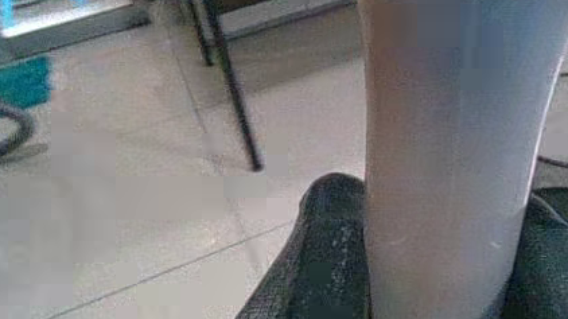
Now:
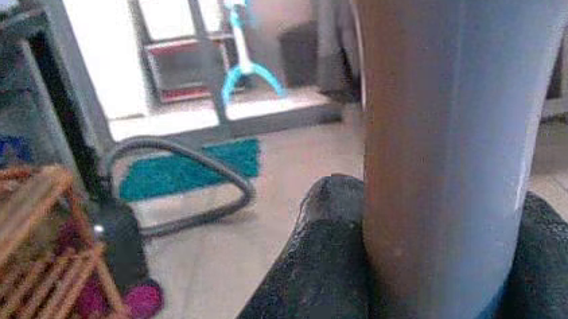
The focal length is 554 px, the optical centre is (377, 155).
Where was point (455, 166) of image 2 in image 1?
moved
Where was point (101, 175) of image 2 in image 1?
out of view
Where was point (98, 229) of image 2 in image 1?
out of view
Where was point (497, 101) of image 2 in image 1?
moved
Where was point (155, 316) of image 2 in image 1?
out of view
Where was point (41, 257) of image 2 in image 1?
out of view
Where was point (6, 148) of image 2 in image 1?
out of view
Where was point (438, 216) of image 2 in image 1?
moved
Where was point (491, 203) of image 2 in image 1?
on the gripper
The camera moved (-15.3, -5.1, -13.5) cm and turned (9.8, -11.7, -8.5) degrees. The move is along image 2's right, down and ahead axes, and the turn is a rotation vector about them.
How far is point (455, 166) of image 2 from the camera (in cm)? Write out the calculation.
In image 1: it moved, so can't triangulate
Estimated depth: about 5.9 cm
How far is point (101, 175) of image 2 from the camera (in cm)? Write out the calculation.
In image 1: out of view, so can't triangulate
Estimated depth: about 114.6 cm
